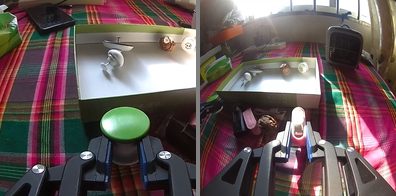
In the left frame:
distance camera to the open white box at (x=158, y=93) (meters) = 0.137
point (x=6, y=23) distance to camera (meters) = 0.217
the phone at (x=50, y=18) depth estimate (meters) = 0.295
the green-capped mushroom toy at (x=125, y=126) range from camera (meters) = 0.101
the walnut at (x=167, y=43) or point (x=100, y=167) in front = point (x=100, y=167)
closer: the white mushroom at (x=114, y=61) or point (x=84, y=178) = point (x=84, y=178)
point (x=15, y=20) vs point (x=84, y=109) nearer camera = point (x=84, y=109)
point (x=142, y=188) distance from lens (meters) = 0.119
